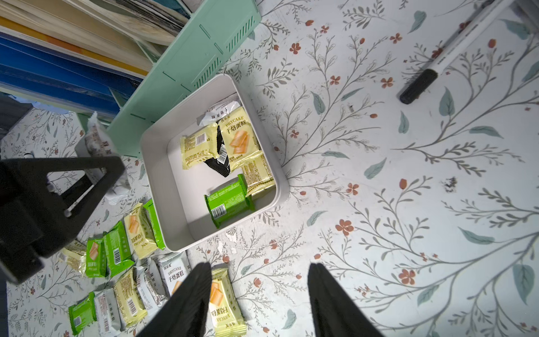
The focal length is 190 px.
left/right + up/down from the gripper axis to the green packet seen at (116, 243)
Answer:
28.0 centimeters to the left; 20.1 centimeters down
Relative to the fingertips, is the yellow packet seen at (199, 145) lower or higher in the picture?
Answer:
higher
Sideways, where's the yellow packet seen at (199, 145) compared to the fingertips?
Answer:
10.0 centimeters to the left
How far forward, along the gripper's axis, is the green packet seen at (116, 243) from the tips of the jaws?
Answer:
approximately 19.7 centimeters
